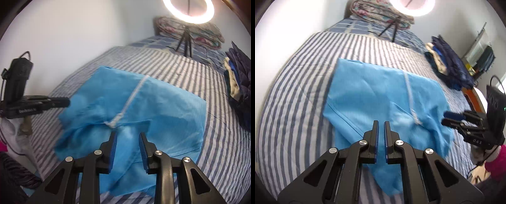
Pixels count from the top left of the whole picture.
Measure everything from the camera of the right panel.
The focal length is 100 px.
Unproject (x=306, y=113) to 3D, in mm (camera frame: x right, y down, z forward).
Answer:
(-151, 28, 156)

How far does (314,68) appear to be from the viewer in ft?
0.740

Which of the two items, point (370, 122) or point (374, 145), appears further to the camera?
point (370, 122)

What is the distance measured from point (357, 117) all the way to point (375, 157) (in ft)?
0.359

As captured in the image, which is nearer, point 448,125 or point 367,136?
point 367,136

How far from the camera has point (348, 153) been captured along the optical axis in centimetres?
6.4

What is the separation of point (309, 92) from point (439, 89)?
40.7 cm

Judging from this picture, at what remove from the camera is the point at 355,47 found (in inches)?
13.93

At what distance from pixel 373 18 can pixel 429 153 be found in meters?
1.199

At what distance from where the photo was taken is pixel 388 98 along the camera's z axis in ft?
0.675

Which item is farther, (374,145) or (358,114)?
(358,114)

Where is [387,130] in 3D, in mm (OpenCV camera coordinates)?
(8, 33, 102)

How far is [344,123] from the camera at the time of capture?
0.507ft

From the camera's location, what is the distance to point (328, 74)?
0.754 feet

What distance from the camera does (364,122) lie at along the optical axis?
0.552ft

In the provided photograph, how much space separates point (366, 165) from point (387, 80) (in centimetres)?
19.2

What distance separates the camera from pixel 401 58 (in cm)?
42.6

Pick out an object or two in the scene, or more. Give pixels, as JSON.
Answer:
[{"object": "striped bedspread", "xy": [294, 94]}, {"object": "rolled floral quilt", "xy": [380, 12]}]
